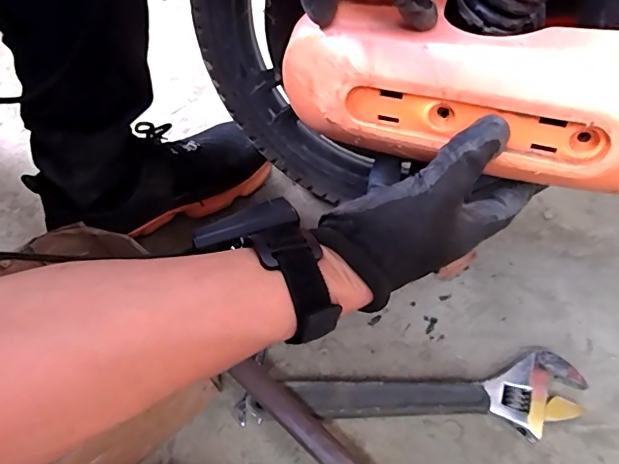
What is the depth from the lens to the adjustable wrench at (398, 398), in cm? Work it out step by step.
Opposite edges: (242, 426), (587, 383)
Physical size across the line of sight ≈ 30.8 cm
Size in pixels = √((587 − 242)² + (426 − 383)²) = 348 px
Focal length ≈ 460 px
Depth = focal length × physical size ÷ size in pixels = 460 × 30.8 ÷ 348 = 40.7 cm
